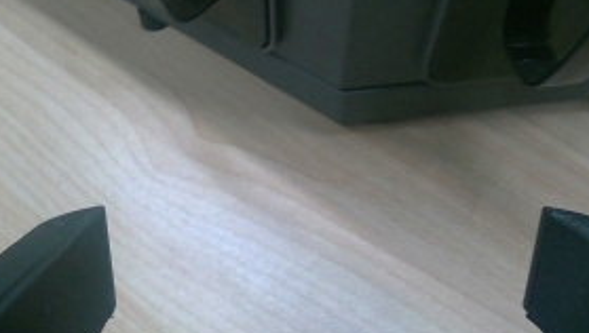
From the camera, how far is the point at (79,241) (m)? The distance between the lens and the point at (79,241) is 0.08 m.
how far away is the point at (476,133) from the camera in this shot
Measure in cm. The point at (476,133) sits 20 cm from the camera.
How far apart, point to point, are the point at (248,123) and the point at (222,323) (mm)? Taking depth into account, the point at (248,123) and the point at (222,323) are 88 mm apart.
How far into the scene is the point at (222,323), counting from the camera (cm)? In this image, the depth of the point at (222,323) is roughly 16 cm.
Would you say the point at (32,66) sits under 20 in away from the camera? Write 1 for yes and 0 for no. 1
